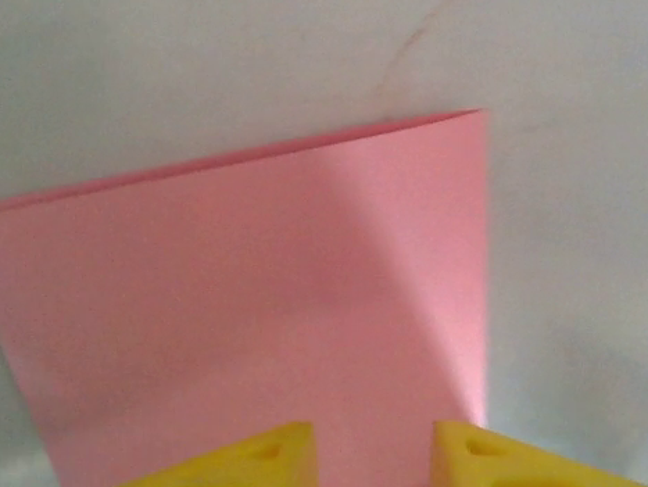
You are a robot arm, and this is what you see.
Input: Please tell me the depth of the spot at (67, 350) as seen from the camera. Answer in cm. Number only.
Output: 9.6
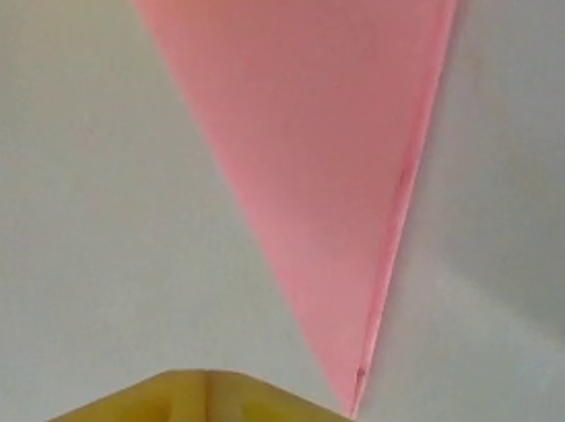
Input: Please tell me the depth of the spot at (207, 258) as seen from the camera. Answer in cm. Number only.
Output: 14.1
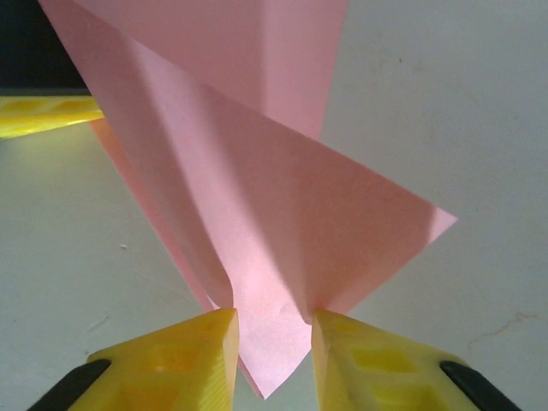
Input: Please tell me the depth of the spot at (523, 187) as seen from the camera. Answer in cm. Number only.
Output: 15.7
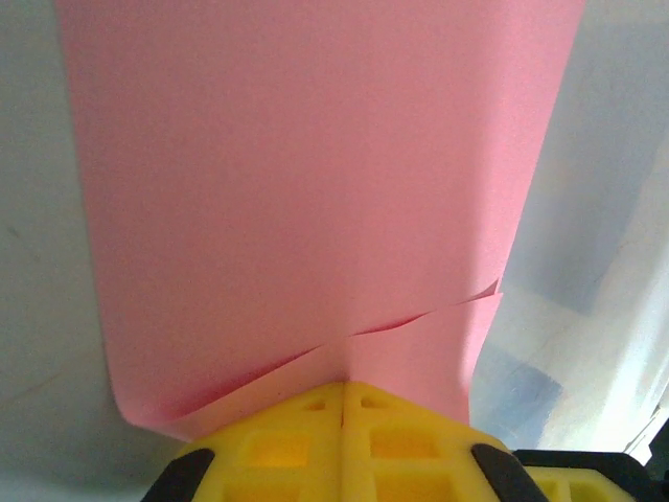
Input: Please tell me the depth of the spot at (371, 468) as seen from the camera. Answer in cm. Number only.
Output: 5.8
